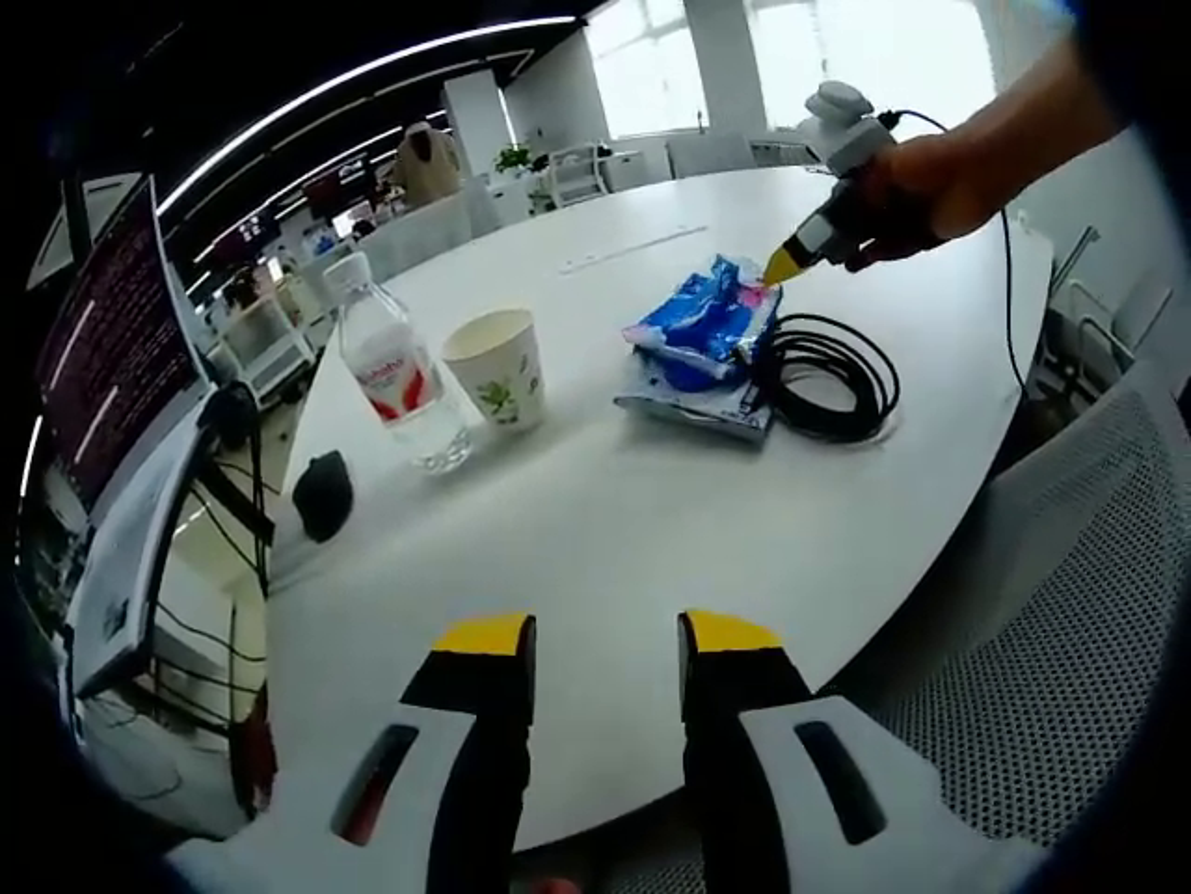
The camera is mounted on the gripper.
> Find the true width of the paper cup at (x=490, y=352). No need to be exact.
about 6 cm
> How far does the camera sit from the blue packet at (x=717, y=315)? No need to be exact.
about 30 cm
